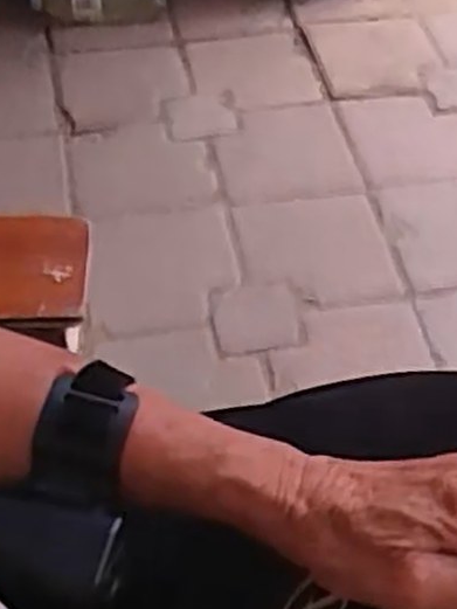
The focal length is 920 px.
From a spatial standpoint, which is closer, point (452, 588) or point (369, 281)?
point (452, 588)

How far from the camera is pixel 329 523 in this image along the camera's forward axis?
13.86 inches

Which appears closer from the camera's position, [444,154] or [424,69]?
[444,154]

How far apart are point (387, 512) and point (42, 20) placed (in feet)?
4.559

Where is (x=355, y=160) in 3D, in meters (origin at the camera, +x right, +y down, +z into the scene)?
(0.186, -0.208, 1.328)

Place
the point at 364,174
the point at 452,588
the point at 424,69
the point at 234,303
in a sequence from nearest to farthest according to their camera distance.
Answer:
the point at 452,588 < the point at 234,303 < the point at 364,174 < the point at 424,69

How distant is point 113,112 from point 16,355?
1.097 meters

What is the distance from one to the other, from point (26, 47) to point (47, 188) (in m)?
0.331

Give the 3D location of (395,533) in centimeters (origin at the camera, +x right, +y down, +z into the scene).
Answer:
(6.3, 8.6, 33.8)

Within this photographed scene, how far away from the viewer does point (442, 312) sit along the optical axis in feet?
3.763

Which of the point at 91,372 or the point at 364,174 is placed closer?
the point at 91,372

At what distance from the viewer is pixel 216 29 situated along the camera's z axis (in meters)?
1.621

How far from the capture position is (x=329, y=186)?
130.1 cm

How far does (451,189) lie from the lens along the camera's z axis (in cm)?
128.5

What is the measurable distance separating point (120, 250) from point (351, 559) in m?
0.915

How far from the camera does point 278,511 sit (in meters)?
0.363

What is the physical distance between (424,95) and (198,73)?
1.187 ft

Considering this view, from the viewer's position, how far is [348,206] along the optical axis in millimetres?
1276

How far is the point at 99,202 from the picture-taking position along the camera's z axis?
1.296 meters

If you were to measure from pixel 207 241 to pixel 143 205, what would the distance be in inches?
4.71

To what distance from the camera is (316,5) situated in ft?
5.296

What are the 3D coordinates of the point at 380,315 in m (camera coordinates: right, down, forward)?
(0.192, 0.014, 1.143)

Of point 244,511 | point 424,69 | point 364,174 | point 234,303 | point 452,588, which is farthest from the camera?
point 424,69
